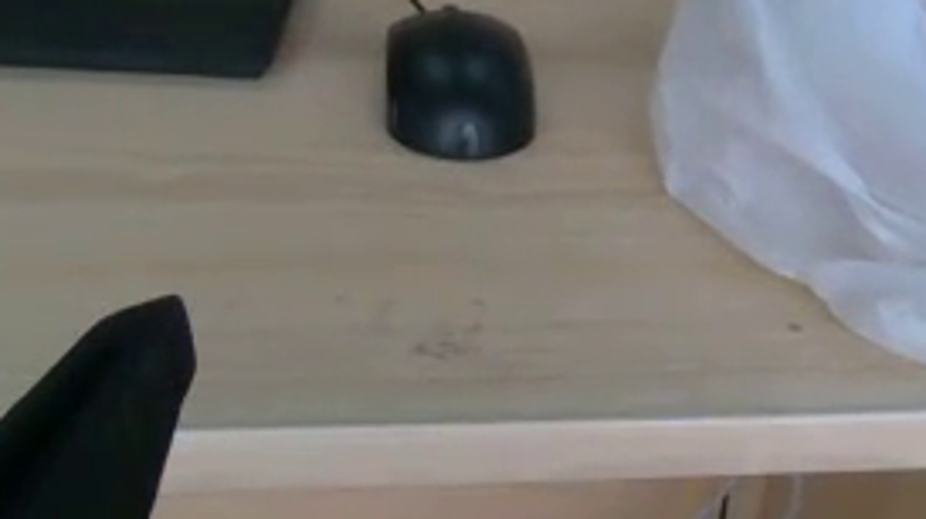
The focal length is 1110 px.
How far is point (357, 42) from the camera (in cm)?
43.6
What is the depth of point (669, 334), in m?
0.292
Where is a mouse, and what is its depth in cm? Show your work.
Pixel: (456, 52)
Opposite edges: (388, 84), (530, 84)
Size in pixels = 530 - 388 = 142 px
Real size ≈ 4.8 cm
Distance = focal length × real size / size in pixels = 1110 × 4.8 / 142 = 37.5 cm
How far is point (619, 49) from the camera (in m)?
0.455
